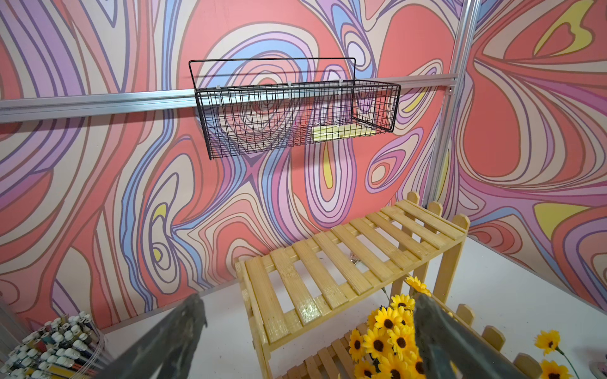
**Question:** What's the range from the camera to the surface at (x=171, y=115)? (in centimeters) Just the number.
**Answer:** 43.5

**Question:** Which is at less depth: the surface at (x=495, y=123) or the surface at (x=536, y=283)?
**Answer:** surface at (x=536, y=283)

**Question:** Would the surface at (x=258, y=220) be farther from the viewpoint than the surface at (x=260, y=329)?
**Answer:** Yes

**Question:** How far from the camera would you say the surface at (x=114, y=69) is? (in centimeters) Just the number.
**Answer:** 37.3

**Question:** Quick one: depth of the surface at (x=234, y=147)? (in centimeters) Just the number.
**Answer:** 50.5

